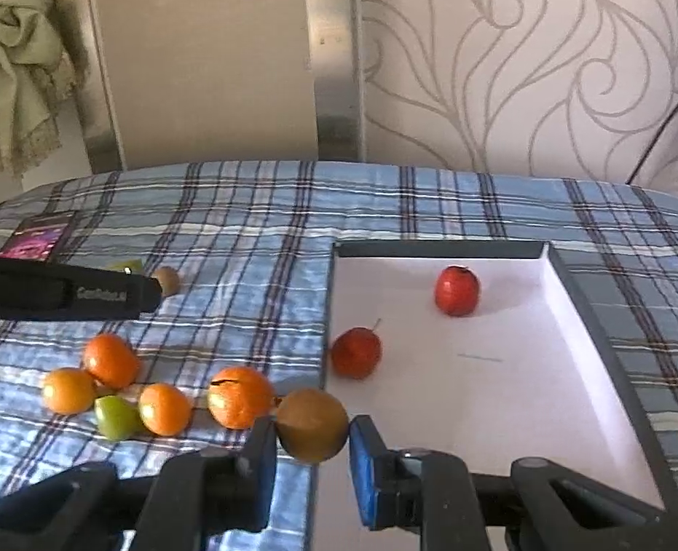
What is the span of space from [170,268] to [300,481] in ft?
0.750

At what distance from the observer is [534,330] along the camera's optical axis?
371 millimetres

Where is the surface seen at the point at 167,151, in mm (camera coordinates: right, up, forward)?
(-233, 172, 702)

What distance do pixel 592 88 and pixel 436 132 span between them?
0.222 meters

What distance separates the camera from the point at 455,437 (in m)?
0.294

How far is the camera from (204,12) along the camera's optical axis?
0.593 metres

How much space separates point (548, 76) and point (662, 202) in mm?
220

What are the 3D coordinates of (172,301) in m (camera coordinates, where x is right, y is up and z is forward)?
(-0.134, -0.021, 0.423)

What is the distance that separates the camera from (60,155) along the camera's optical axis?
71.7 cm

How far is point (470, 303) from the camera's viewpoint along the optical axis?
0.378 m

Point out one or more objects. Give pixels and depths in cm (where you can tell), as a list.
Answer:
- green fruit (126,267)
- brown kiwi (312,426): 13.2 cm
- grey box (585,324): 33.0 cm

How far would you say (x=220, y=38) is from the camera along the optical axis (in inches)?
24.02

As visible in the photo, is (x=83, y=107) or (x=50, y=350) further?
(x=83, y=107)

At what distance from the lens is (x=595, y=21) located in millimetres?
577

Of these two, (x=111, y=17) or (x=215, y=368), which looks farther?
(x=111, y=17)

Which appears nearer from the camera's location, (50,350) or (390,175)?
(50,350)

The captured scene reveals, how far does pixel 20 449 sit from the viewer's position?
0.938 ft

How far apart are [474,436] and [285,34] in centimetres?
50.7
